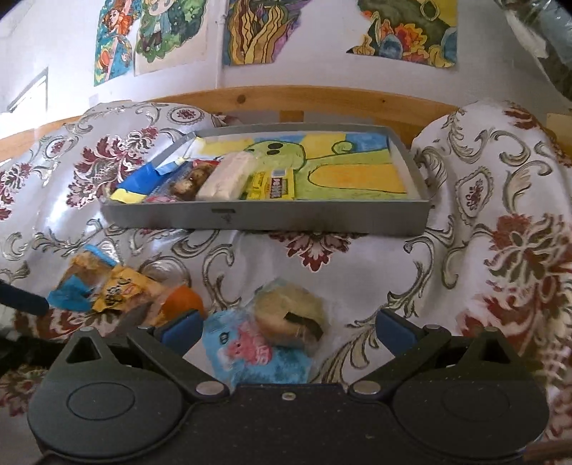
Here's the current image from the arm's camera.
Q1. From where the camera stands, is the point at (104, 265) or the point at (380, 40) closer?
Options: the point at (380, 40) | the point at (104, 265)
A1. the point at (104, 265)

Q2. From where the camera stands, is the point at (278, 17) or the point at (298, 403) closer?
Options: the point at (278, 17) | the point at (298, 403)
A2. the point at (298, 403)

Q3. From where the camera stands, is the point at (295, 240) or the point at (123, 134) closer?
Options: the point at (295, 240) | the point at (123, 134)
A3. the point at (295, 240)

Q4. quick q: the point at (376, 307) under 4 inches from the cam?
Options: No | Yes
A4. No

